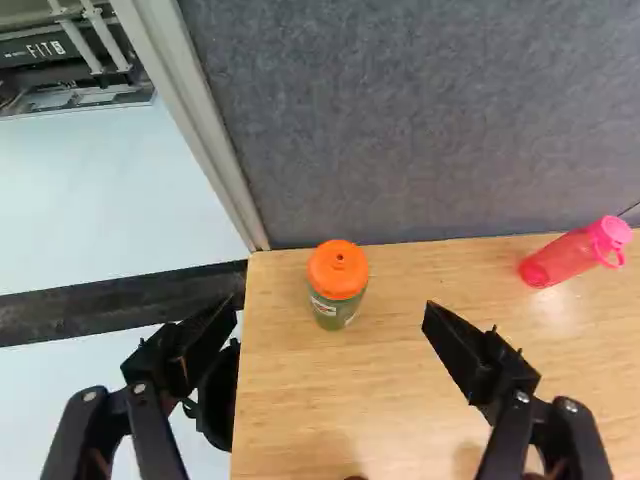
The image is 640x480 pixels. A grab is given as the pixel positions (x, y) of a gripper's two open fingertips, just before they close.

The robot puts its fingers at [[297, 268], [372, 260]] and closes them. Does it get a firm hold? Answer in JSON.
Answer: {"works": true}

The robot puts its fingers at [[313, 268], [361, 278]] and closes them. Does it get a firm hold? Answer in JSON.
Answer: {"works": false, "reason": "slips"}

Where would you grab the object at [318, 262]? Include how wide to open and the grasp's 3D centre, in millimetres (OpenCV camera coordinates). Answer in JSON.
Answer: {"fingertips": [[298, 267], [376, 279]], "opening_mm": 88, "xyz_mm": [11, 28, 272]}

